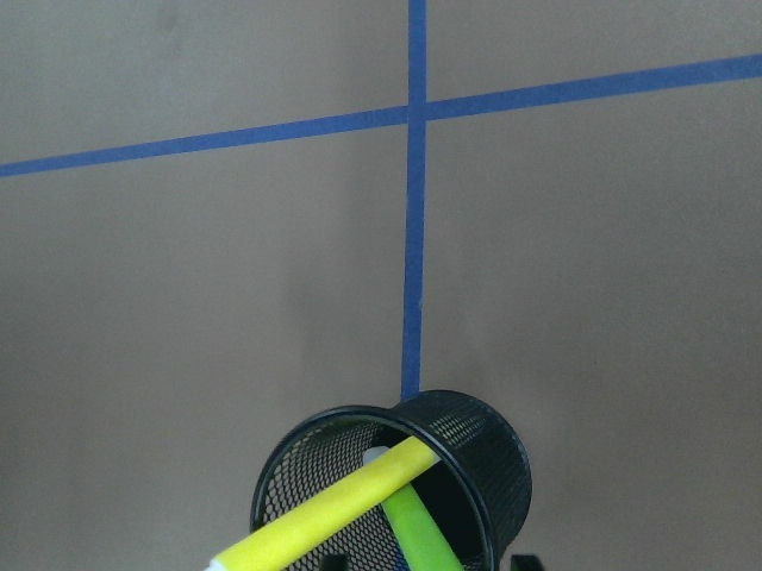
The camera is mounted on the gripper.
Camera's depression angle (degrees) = 66 degrees
